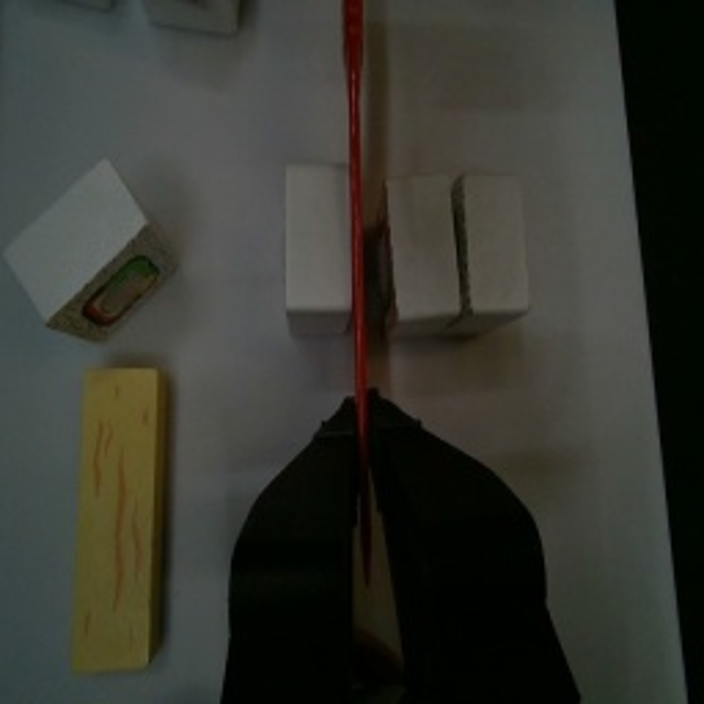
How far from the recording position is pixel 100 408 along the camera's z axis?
14.3 centimetres

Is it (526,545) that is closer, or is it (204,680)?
(526,545)

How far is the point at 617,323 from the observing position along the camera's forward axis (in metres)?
0.183

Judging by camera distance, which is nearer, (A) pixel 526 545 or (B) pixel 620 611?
(A) pixel 526 545

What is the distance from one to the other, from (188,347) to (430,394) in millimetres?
94

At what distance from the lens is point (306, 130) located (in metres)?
0.171

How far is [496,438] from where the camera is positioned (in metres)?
0.174

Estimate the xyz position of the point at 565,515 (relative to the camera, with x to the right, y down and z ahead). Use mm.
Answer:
(87, 50, 176)

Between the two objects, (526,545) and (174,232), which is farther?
(174,232)

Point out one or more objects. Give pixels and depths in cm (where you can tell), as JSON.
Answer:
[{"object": "thin red blade", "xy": [353, 193]}, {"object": "board", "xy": [199, 551], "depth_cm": 15.8}, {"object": "white sushi roll", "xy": [400, 248]}, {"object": "yellow block", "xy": [116, 518], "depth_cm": 14.2}]

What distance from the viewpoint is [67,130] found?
16.0cm

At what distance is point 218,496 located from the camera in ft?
0.525

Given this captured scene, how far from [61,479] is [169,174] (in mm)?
93

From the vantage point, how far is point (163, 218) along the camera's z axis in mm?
163

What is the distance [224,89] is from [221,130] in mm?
13

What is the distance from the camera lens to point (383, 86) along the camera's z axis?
0.576ft

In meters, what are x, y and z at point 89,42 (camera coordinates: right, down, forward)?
(-0.100, -0.089, 0.163)

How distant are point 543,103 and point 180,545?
19.9 cm
